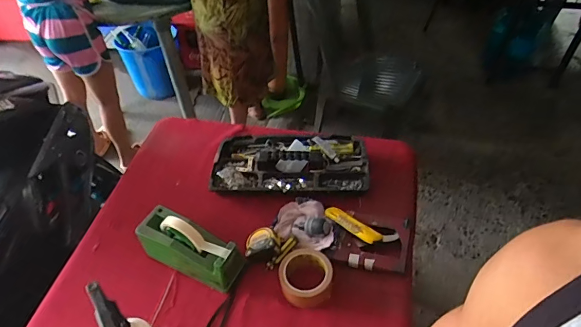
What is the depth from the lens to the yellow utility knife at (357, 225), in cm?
82.1
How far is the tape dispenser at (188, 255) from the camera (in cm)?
79.1
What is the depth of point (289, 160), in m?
0.928
